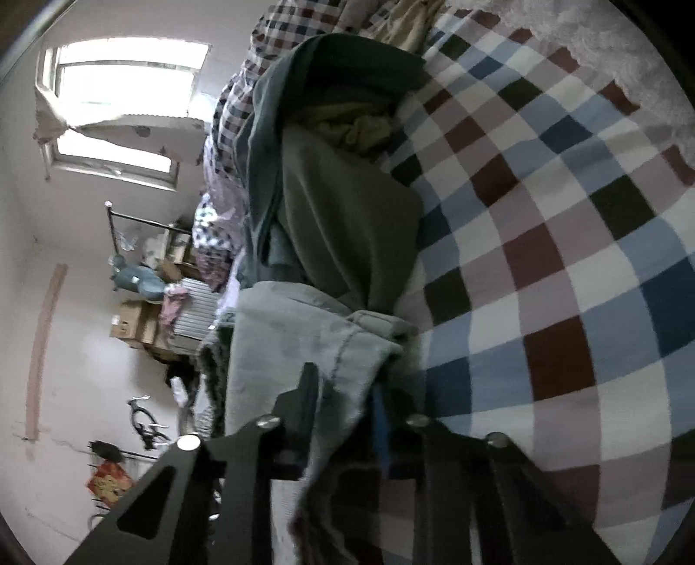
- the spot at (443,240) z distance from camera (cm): 13.0
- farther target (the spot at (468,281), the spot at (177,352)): spot at (177,352)
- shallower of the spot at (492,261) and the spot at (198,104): spot at (492,261)
